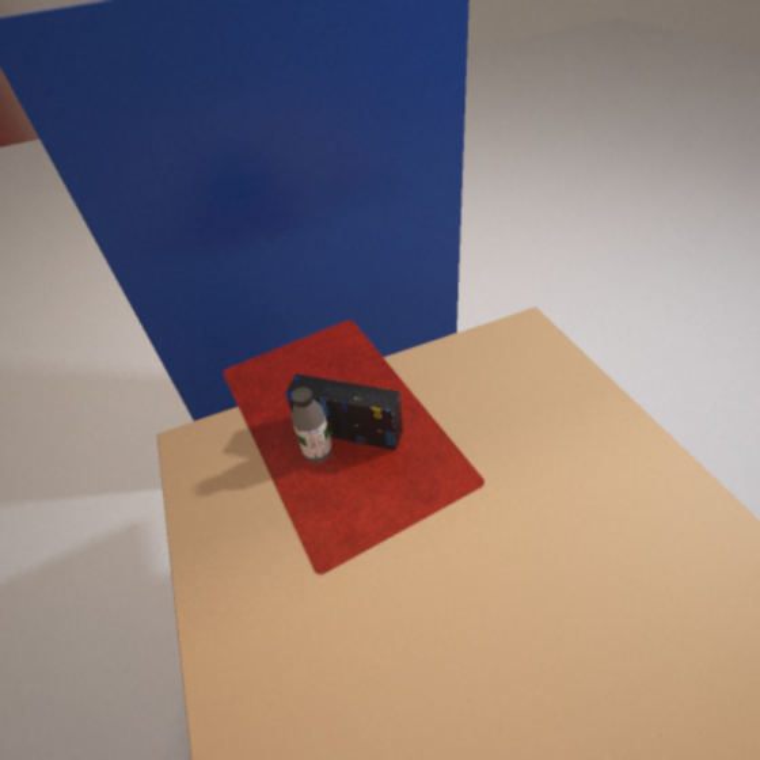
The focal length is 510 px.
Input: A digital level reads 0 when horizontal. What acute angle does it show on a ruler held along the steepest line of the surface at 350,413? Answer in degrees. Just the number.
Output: 90
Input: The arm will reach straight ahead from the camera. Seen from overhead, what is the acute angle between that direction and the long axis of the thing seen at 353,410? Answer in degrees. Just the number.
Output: 68
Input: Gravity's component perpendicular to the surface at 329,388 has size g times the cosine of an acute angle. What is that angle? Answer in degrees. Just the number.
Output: 0
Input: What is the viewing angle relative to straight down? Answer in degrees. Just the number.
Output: 44
